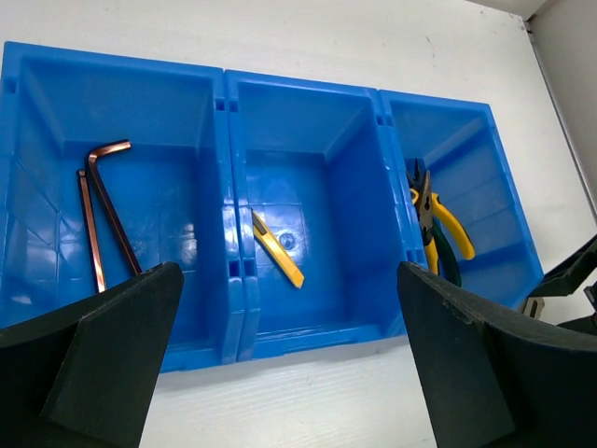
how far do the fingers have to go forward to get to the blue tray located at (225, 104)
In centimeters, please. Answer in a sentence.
Ignoring sideways offset, the blue tray located at (225, 104) is ahead of the fingertips along the gripper's pointing direction by 18.4 centimeters.
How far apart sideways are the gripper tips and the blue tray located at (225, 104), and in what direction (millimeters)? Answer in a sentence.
In the left-right direction, the blue tray located at (225, 104) is displaced from the claw by 55 millimeters to the left.
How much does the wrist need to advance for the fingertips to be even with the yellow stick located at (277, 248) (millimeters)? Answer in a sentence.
In the pointing direction, the distance still to close between the jaws and the yellow stick located at (277, 248) is 143 millimeters.
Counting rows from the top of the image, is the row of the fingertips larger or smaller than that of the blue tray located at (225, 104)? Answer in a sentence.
The row number is larger for the fingertips.
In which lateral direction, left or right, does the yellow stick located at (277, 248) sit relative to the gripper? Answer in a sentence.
With respect to the fingers, the yellow stick located at (277, 248) is located on the left.
